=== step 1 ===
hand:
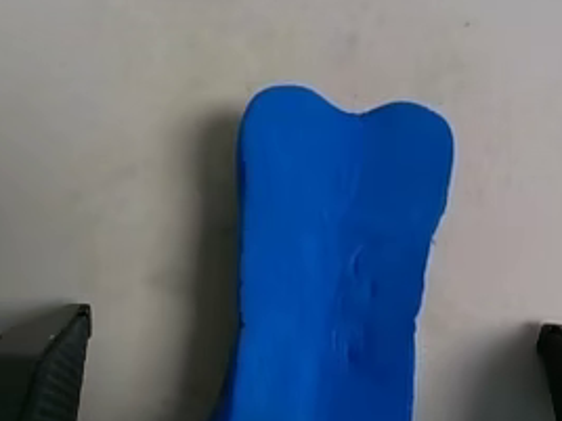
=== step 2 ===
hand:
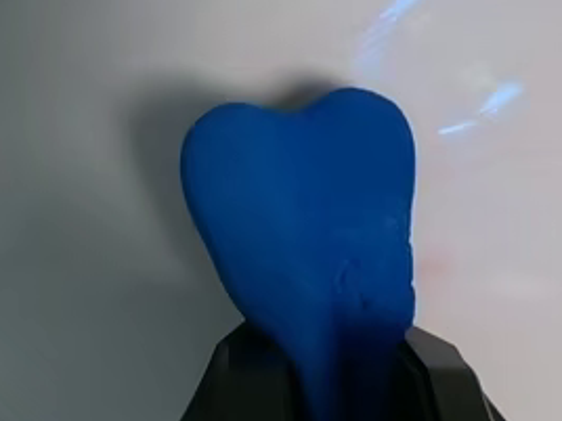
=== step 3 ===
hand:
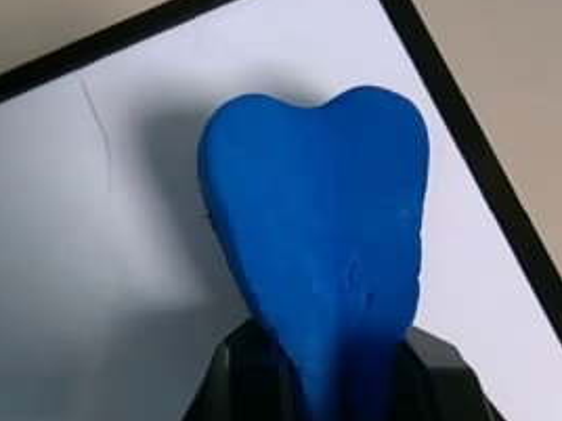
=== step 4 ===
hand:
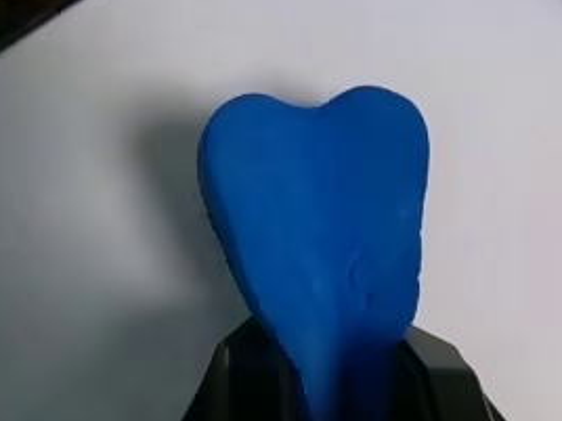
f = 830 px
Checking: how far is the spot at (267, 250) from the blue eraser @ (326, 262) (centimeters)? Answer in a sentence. Measured in 3D, the distance from the spot at (267, 250) to the blue eraser @ (326, 262) is 0.9 cm.
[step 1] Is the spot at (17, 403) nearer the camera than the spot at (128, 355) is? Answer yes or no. Yes
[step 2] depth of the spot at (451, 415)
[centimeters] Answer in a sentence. As far as I can tell, the spot at (451, 415) is 9.8 cm from the camera.
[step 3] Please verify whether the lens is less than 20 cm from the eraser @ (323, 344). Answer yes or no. Yes
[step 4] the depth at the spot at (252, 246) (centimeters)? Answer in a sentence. The spot at (252, 246) has a depth from the camera of 12.0 cm.
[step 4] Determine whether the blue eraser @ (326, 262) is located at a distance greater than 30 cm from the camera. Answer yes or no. No
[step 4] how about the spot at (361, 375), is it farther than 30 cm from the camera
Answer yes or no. No
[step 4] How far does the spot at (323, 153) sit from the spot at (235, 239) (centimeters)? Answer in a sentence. A straight line from the spot at (235, 239) to the spot at (323, 153) would be 1.9 cm long.
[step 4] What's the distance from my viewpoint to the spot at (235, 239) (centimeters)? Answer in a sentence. Seen from the camera, the spot at (235, 239) lies at a depth of 12.1 cm.
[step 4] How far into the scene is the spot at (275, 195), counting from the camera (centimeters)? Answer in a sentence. The estimated depth of the spot at (275, 195) from the camera is 12.3 cm.
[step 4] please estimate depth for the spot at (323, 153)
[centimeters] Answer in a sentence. From the lens, the spot at (323, 153) is about 12.5 cm away.
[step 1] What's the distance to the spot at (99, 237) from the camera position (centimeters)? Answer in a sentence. The camera is separated from the spot at (99, 237) by 14.5 cm.
